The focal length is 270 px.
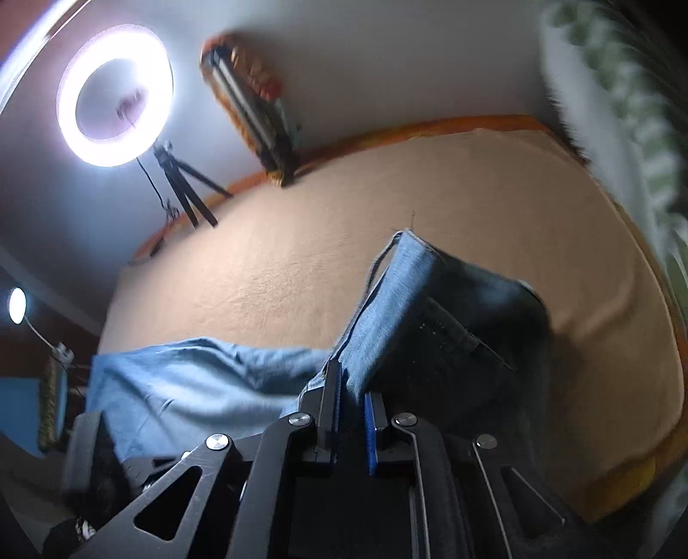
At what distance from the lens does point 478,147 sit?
34.0 cm

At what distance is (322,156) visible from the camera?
46.2 centimetres

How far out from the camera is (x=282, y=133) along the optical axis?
43.0cm

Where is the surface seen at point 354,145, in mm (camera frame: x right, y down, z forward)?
(19, -280, 449)

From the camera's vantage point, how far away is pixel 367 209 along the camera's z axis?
343 mm

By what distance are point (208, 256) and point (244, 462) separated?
436 millimetres

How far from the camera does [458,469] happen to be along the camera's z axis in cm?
6.1

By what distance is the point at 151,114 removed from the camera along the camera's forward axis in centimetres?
33.4

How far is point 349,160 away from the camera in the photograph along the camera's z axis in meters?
0.422

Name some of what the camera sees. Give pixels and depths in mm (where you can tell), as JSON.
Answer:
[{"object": "ring light", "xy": [115, 94]}, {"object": "bed", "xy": [430, 206], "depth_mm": 310}]

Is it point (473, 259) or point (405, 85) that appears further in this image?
point (405, 85)

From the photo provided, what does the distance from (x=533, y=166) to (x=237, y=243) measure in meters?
0.487

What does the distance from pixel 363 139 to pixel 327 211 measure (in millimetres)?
208

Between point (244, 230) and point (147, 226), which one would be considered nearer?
point (244, 230)

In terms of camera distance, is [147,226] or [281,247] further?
[147,226]

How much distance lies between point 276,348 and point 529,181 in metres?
0.392

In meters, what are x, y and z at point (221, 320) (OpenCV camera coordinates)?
(-0.167, 0.038, 0.333)

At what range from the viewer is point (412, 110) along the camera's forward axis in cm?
42.5
